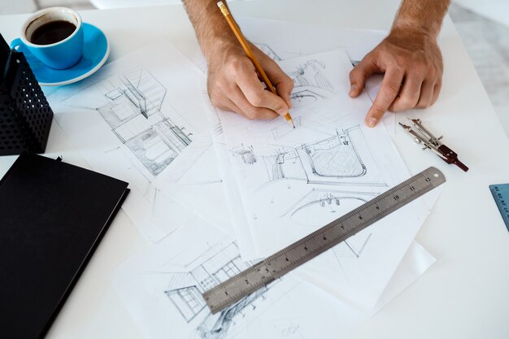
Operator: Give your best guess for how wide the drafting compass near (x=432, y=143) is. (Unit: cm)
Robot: Just about 2.4 cm.
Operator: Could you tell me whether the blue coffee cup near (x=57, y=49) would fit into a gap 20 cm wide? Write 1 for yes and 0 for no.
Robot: 1
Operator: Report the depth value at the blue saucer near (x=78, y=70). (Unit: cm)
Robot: I'd say 81.3 cm.
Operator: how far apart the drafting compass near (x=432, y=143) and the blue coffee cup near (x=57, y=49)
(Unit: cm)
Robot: 49.0 cm
